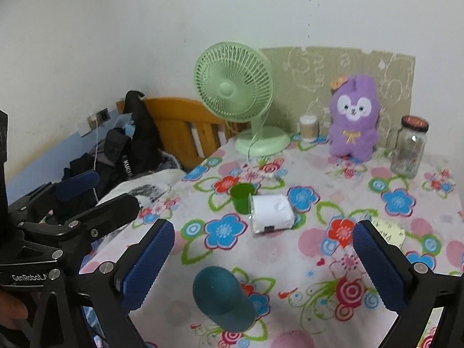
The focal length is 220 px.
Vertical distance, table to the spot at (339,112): 11.9 cm.
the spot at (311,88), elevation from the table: 15.6 cm.
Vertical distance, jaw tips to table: 21.4 cm.
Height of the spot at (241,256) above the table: 0.0 cm.
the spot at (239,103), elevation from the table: 16.8 cm.
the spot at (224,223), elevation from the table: 0.0 cm.
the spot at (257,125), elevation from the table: 6.7 cm.
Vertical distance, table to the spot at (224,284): 10.6 cm.
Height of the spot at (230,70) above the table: 25.1 cm.
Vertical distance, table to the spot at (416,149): 8.4 cm.
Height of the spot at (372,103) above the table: 14.6 cm.
